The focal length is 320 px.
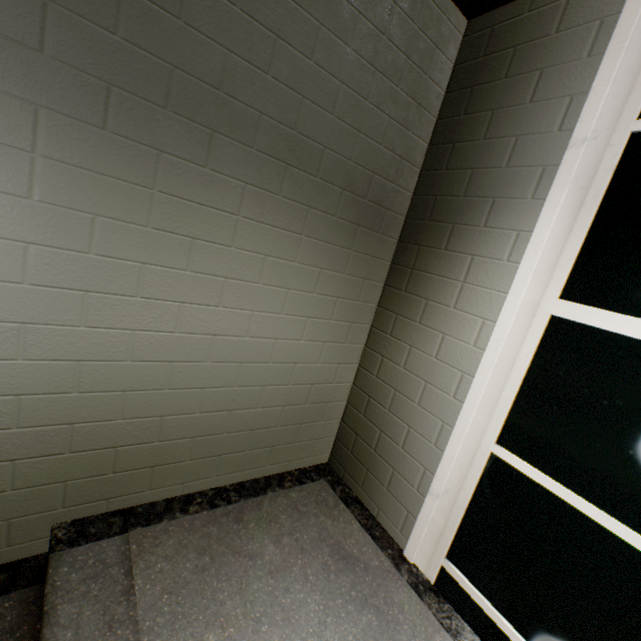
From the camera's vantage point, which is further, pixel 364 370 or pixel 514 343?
pixel 364 370

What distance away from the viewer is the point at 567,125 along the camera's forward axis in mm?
1583

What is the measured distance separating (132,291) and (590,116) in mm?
2296

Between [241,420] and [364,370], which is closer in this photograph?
[241,420]

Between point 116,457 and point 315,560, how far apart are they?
1.27 meters

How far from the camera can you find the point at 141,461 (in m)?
1.82

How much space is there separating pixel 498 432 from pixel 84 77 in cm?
255

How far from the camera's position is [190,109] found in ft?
4.62

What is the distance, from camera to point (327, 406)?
2.53 meters

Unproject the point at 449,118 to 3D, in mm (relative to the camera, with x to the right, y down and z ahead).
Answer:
(850, -1333, 2117)

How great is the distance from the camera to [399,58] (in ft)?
6.20

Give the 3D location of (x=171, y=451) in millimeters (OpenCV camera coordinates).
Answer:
(-883, 776, 1902)

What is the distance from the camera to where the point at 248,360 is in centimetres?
199

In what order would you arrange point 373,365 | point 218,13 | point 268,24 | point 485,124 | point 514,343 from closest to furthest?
1. point 218,13
2. point 268,24
3. point 514,343
4. point 485,124
5. point 373,365

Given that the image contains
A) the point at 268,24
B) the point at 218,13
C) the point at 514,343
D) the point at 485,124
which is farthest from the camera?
the point at 485,124

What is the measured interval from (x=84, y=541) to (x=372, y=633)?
1507mm

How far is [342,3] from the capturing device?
5.29 feet

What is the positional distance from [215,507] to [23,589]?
0.90 meters

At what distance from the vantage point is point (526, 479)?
1.75 metres

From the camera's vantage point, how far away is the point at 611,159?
1562mm

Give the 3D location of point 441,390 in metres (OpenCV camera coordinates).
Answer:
(0.75, 0.43, 1.99)

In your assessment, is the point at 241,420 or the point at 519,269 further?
the point at 241,420

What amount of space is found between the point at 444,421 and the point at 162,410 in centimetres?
165
